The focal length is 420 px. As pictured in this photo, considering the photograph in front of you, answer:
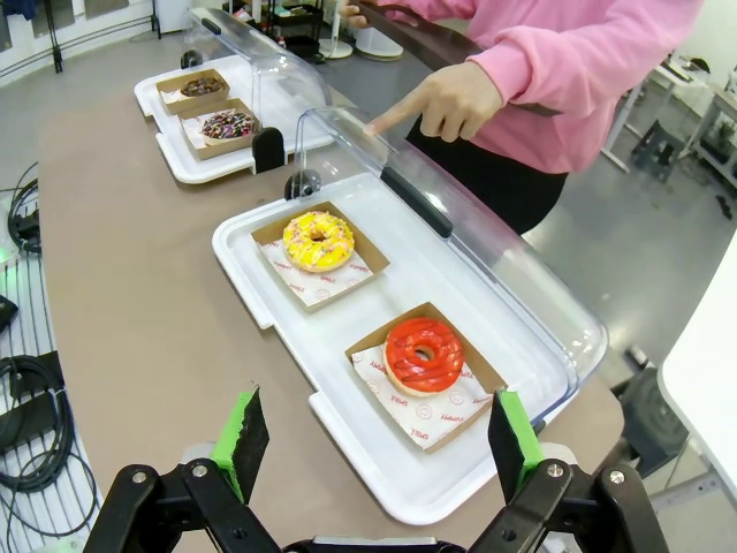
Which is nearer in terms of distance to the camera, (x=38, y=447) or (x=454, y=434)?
(x=454, y=434)

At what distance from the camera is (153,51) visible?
289.2cm

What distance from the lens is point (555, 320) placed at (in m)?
0.333

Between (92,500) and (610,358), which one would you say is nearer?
(92,500)

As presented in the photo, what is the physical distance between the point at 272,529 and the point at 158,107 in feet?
2.642

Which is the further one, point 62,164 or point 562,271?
point 562,271

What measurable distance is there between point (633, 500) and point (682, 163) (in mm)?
4602

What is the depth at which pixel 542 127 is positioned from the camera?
611 mm

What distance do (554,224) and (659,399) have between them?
1.333 metres

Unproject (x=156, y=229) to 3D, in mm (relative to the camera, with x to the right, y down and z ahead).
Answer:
(-317, -85, 560)

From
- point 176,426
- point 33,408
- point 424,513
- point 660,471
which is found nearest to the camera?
point 424,513

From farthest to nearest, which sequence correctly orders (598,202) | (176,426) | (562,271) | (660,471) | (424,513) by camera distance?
1. (598,202)
2. (562,271)
3. (660,471)
4. (176,426)
5. (424,513)

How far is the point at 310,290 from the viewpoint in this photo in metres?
0.525

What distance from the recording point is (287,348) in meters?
0.479

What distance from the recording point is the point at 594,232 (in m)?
2.225

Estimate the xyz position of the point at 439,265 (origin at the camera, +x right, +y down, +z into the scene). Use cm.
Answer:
(9.9, -3.0, 58.4)

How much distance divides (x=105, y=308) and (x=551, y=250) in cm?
206.9

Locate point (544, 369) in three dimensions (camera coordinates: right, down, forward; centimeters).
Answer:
(22.9, 10.8, 50.6)

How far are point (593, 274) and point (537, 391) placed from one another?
1.824 metres

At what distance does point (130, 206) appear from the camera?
58.1 centimetres

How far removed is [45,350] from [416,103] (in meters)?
0.695

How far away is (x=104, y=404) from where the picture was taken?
397 millimetres

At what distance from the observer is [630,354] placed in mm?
1714
